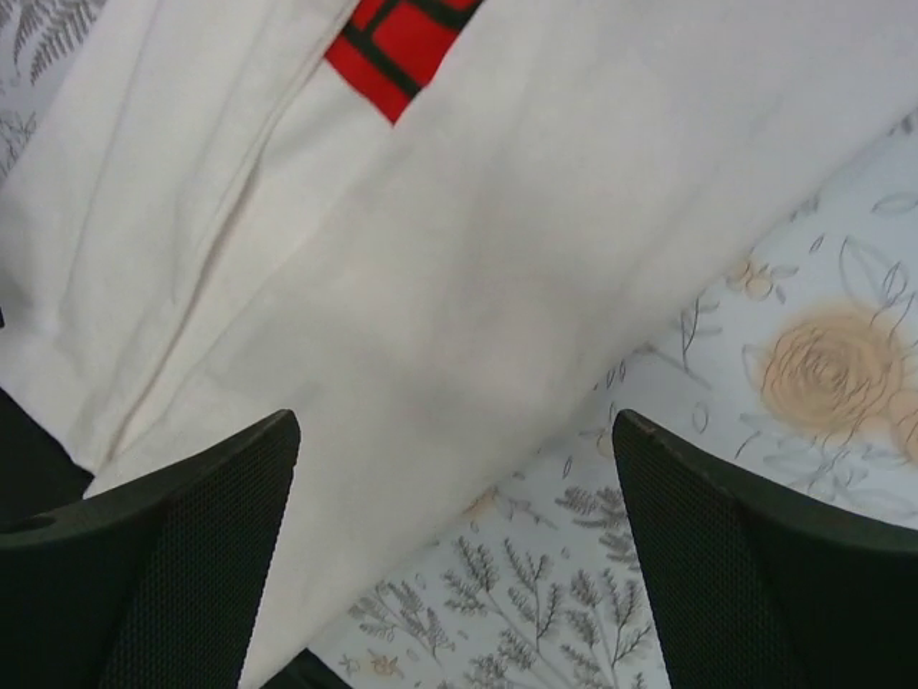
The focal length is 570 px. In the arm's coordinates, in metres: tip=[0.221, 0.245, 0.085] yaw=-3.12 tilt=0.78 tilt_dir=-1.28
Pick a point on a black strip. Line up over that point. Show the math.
Black strip: at (380, 61)
Spot straight below the gripper: (505, 378)
Gap right in the image ≈ -0.047 m
Gap up in the image ≈ 0.119 m
Image right, in the arm's axes = (cos(yaw), sin(yaw)) = (cos(-3.12), sin(-3.12)) = (-1.000, -0.022)
Image up, in the arm's axes = (-sin(yaw), cos(yaw)) = (0.022, -1.000)
Move = gap right * image right + gap up * image up = -0.047 * (-1.000, -0.022) + 0.119 * (0.022, -1.000) = (0.050, -0.118) m
New position = tip + move = (0.221, 0.245) + (0.050, -0.118) = (0.271, 0.127) m
Length of the move = sqrt(0.050^2 + (-0.118)^2) = 0.128 m
Already lined up (within 0.02 m)? 0.128 >= 0.02, so no
